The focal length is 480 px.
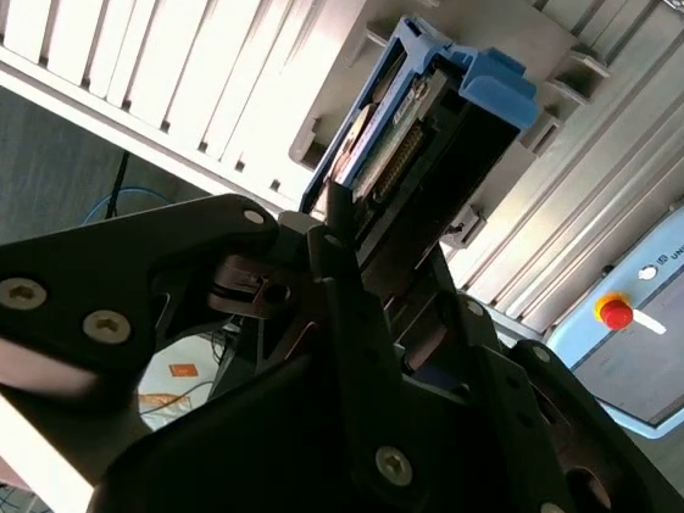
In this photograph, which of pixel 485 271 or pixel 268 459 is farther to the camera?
pixel 485 271

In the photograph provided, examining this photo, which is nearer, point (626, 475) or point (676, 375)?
point (626, 475)

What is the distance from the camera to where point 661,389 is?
558mm

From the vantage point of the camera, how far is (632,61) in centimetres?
41.8

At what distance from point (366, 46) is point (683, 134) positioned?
30.6 centimetres

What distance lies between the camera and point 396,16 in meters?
0.404

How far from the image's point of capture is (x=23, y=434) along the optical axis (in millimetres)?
64

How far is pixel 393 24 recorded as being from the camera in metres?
0.408

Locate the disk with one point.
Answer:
[402,123]

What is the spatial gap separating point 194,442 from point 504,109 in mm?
96

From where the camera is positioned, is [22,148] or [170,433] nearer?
[170,433]

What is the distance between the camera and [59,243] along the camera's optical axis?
7.9 centimetres

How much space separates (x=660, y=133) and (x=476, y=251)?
20.0cm

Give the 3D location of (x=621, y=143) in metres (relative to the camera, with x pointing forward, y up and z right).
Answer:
(0.453, 0.106, 0.262)

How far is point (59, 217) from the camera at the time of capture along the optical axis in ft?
4.734

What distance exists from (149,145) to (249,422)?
46.5 centimetres

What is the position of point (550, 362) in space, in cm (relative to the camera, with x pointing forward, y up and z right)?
(11.7, -2.6, 5.1)

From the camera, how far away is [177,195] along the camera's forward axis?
1.383m
